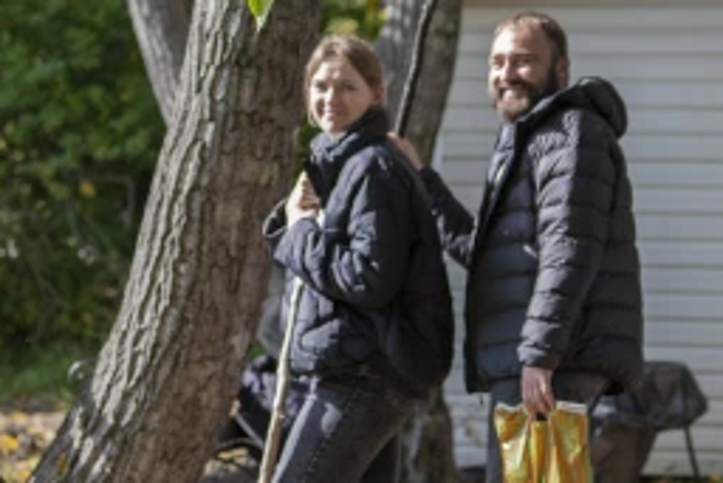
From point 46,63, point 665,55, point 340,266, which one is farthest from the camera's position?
point 46,63

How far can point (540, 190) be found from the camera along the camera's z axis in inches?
270

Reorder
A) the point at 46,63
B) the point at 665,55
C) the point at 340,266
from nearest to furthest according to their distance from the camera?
the point at 340,266
the point at 665,55
the point at 46,63

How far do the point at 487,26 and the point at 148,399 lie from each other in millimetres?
5691

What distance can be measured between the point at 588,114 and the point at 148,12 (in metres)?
4.89

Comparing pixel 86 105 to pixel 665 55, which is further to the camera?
pixel 86 105

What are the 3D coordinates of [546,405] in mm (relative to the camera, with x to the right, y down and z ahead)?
(503, 446, 6730)

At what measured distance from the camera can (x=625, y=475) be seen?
11.6m

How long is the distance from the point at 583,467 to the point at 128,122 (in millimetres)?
12183

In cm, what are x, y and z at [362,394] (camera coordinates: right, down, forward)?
(0, 42, 679)

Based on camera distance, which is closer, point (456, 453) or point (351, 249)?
point (351, 249)

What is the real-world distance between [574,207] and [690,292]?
6.74 metres

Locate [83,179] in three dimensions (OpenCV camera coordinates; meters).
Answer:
(-2.19, -0.49, 19.39)

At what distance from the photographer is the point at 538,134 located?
22.7ft

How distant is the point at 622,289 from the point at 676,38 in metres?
6.43

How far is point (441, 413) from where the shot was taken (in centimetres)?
1270

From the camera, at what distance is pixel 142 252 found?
803cm

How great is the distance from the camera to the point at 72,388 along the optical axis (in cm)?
1712

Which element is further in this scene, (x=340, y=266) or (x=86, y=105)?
(x=86, y=105)

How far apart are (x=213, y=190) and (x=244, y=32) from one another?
517 mm

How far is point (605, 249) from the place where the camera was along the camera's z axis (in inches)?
270

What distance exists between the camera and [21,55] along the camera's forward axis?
60.0 feet

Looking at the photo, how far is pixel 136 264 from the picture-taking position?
26.6 ft
